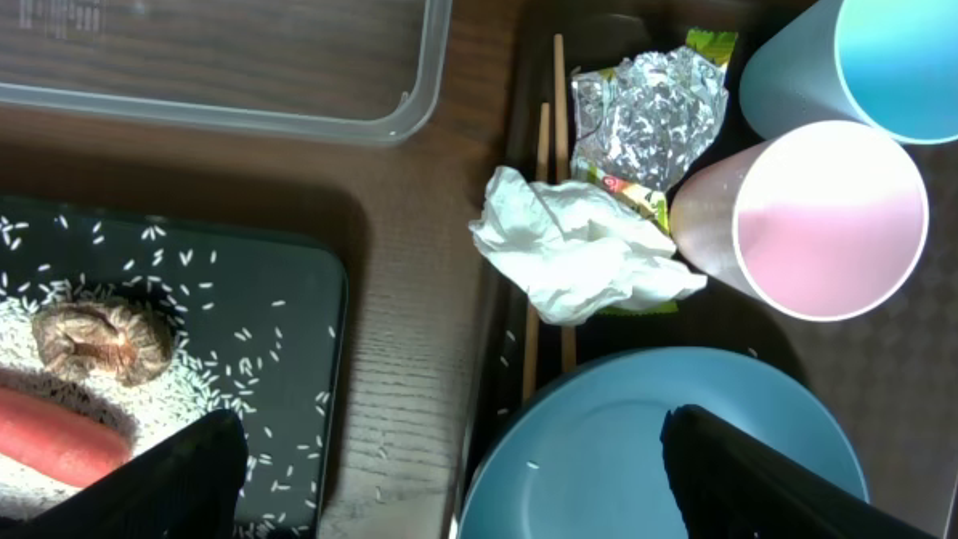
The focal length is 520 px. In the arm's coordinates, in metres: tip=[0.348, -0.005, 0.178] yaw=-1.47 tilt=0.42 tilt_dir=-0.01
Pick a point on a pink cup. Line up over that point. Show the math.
Pink cup: pixel (799, 217)
Spot straight below the gripper: (437, 299)
Error right in the picture ~ 0.169 m
Error up in the picture ~ 0.045 m
Picture right, in the arm's axes = (cos(yaw), sin(yaw)) = (cos(-1.47), sin(-1.47)) = (0.101, -0.995)
Picture up, in the arm's axes = (-sin(yaw), cos(yaw)) = (0.995, 0.101)
Move = error right * picture right + error up * picture up = 0.169 * (0.101, -0.995) + 0.045 * (0.995, 0.101) = (0.062, -0.164) m
Target = tip + move = (0.348, -0.005) + (0.062, -0.164) = (0.410, -0.169) m
Length of the move = sqrt(0.062**2 + (-0.164)**2) = 0.175 m
Lined up before moving (within 0.02 m)? 0.175 >= 0.02, so no
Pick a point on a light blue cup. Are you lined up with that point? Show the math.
Light blue cup: pixel (864, 63)
Spot straight below the gripper: (437, 299)
Error right in the picture ~ 0.205 m
Error up in the picture ~ 0.121 m
Picture right, in the arm's axes = (cos(yaw), sin(yaw)) = (cos(-1.47), sin(-1.47)) = (0.101, -0.995)
Picture up, in the arm's axes = (-sin(yaw), cos(yaw)) = (0.995, 0.101)
Move = error right * picture right + error up * picture up = 0.205 * (0.101, -0.995) + 0.121 * (0.995, 0.101) = (0.141, -0.192) m
Target = tip + move = (0.348, -0.005) + (0.141, -0.192) = (0.489, -0.197) m
Length of the move = sqrt(0.141**2 + (-0.192)**2) = 0.238 m
Lined up (within 0.02 m)? 0.238 >= 0.02, so no
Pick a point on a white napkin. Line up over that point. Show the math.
White napkin: pixel (572, 244)
Spot straight below the gripper: (437, 299)
Error right in the picture ~ 0.061 m
Error up in the picture ~ 0.031 m
Picture right, in the arm's axes = (cos(yaw), sin(yaw)) = (cos(-1.47), sin(-1.47)) = (0.101, -0.995)
Picture up, in the arm's axes = (-sin(yaw), cos(yaw)) = (0.995, 0.101)
Move = error right * picture right + error up * picture up = 0.061 * (0.101, -0.995) + 0.031 * (0.995, 0.101) = (0.037, -0.058) m
Target = tip + move = (0.348, -0.005) + (0.037, -0.058) = (0.385, -0.063) m
Length of the move = sqrt(0.037**2 + (-0.058)**2) = 0.069 m
Lined up before moving (within 0.02 m)? 0.069 >= 0.02, so no
